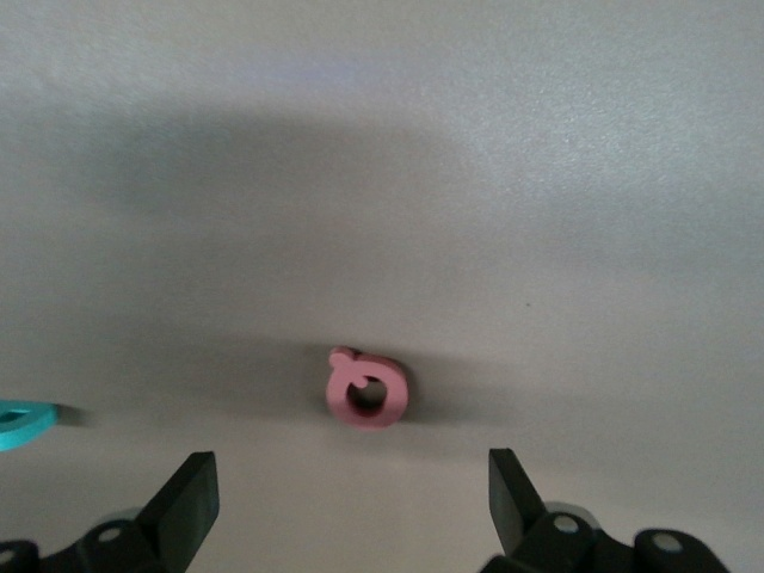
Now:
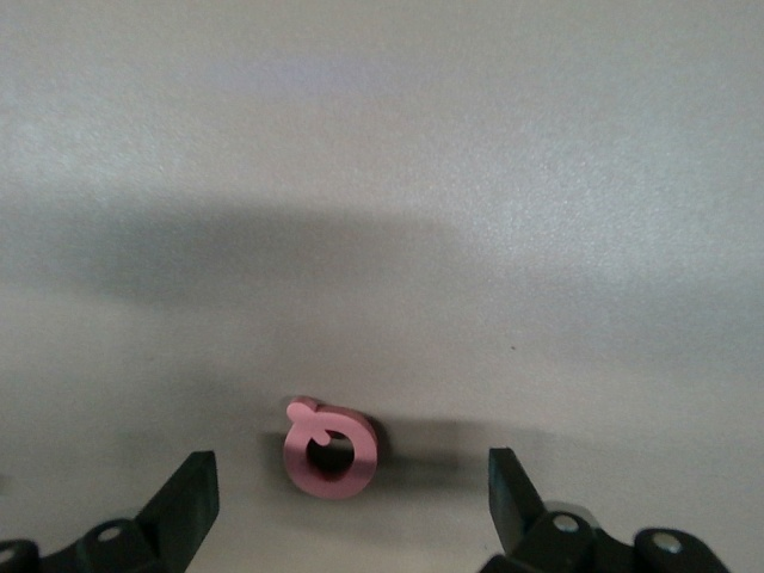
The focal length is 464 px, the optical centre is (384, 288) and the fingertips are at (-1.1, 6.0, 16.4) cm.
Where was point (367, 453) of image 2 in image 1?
[399, 394]
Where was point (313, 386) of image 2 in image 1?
[343, 326]
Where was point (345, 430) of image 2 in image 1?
[380, 375]
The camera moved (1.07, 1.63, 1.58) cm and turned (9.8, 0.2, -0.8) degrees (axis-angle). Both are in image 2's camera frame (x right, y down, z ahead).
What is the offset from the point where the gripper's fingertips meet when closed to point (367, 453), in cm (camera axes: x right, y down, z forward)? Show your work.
In image 1: (399, 394)
Lens distortion: small
Without the rotation = (399, 394) rotated by (-9.8, -0.2, 0.8) degrees = (396, 482)
Disparity in x = 396 − 367 = 29 px
Pixels from centre = 396 − 384 = 12 px
Depth = (focal length × move right − pixels from centre × move ahead) / disparity = (464 × 1.07 − 12 × 1.58) / 29 = (496.48 − 18.96) / 29 = 477.52 / 29 = 16.5 cm
Right of the camera = (x − centre x) × depth / focal length = (367 − 384) × 16.5 / 464 = -0.6 cm
Down from the camera = (y − centre y) × depth / focal length = (453 − 288) × 16.5 / 464 = 5.9 cm
Offset = (right, down, depth) − fingertips = (-0.6, 5.9, 16.5) − (-1.1, 6.0, 16.4) = (0.5, -0.1, 0.1) cm
Between the fingers? yes
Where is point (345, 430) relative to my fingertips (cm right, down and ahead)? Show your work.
In image 1: (380, 375)
Lens distortion: small
Without the rotation = (380, 375) rotated by (-9.8, -0.2, 0.8) degrees = (376, 461)
Disparity in x = 376 − 345 = 31 px
Pixels from centre = 376 − 384 = -8 px
Depth = (focal length × move right − pixels from centre × move ahead) / disparity = (464 × 1.07 − (-8) × 1.58) / 31 = (496.48 − (-12.64)) / 31 = 509.12 / 31 = 16.4 cm
Right of the camera = (x − centre x) × depth / focal length = (345 − 384) × 16.4 / 464 = -1.4 cm
Down from the camera = (y − centre y) × depth / focal length = (430 − 288) × 16.4 / 464 = 5.0 cm
Offset = (right, down, depth) − fingertips = (-1.4, 5.0, 16.4) − (-1.1, 6.0, 16.4) = (-0.3, -1.0, 0.0) cm
Between the fingers? yes
